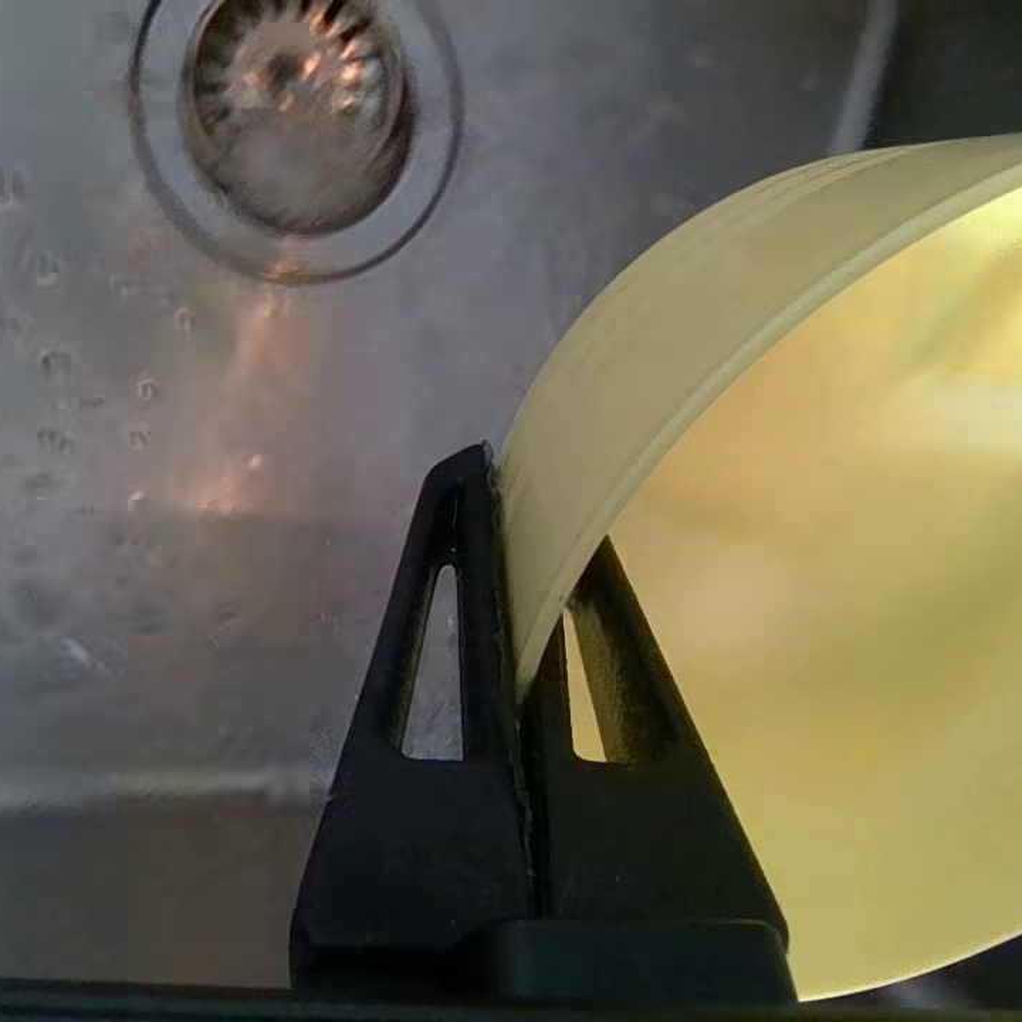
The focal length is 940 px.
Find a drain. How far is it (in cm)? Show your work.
Position in the image: (294, 114)
Edges: (136, 139), (454, 139)
Size in the image = 454 − 136 = 318 px
True size ≈ 12.0 cm
Distance = focal length × true size / size in the image = 940 × 12.0 / 318 = 35.5 cm
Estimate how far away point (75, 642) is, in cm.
35.9
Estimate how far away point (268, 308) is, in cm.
35.8
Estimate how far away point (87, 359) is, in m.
0.34
